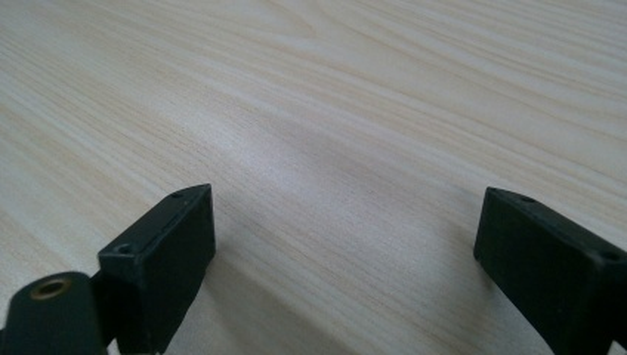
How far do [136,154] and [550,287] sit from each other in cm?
13.1

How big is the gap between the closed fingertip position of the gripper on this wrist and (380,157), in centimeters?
2.3

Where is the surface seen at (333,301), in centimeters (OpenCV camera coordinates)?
(0.6, 3.7, 9.6)

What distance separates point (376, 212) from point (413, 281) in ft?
0.081

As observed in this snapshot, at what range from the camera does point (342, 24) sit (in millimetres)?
157

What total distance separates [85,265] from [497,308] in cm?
12.7

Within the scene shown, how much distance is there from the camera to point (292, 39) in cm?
15.2

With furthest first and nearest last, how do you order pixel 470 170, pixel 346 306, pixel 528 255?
pixel 470 170 → pixel 346 306 → pixel 528 255

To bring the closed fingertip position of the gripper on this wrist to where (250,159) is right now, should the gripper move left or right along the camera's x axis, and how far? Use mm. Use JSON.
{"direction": "left", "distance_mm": 32}

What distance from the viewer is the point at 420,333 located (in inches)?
3.60

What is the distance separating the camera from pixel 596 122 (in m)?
0.127

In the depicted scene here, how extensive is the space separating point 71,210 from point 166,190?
32 mm

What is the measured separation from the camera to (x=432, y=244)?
0.341ft

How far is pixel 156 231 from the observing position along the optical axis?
6.0 cm

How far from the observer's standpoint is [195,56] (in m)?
0.146

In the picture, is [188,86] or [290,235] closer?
[290,235]

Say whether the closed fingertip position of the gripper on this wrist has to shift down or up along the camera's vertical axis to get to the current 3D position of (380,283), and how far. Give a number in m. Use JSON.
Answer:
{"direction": "down", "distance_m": 0.026}

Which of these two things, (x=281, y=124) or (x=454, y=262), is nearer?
(x=454, y=262)

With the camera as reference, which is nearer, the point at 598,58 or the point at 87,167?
the point at 87,167

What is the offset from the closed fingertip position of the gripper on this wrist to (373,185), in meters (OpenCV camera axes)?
(0.013, -0.004, 0.002)

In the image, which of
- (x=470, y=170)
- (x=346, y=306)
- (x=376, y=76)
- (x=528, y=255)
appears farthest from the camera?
(x=376, y=76)

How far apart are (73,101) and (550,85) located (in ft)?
0.665

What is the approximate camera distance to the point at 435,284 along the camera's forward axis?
0.322ft

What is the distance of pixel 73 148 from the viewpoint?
0.122 metres

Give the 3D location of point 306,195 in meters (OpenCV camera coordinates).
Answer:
(-0.002, 0.007, 0.113)

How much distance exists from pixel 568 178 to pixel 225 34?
0.510 ft

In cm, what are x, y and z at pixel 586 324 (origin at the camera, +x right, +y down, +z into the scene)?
(4.9, 2.6, 5.7)
